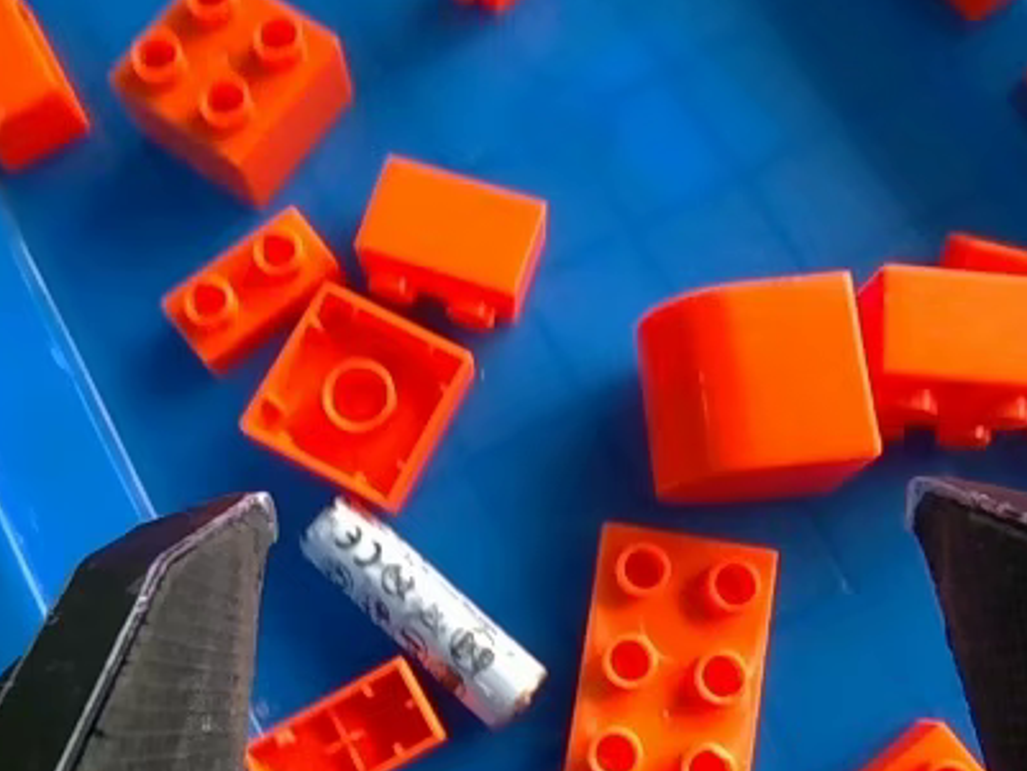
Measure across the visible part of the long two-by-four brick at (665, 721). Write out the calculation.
Real span ≈ 3.0 cm
Endpoints: (575, 707), (757, 736)
Span in pixels = √((757 - 575)² + (736 - 707)²) = 184 px
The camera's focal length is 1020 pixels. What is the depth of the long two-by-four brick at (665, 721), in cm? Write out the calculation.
Distance = focal length × real span / span in pixels = 1020 × 3.0 / 184 = 16.6 cm
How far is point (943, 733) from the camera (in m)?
0.163
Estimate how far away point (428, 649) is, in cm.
16.6
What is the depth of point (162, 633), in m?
0.074
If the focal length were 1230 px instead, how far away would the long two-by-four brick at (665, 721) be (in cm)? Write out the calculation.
Distance = focal length × real span / span in pixels = 1230 × 3.0 / 184 = 20.1 cm
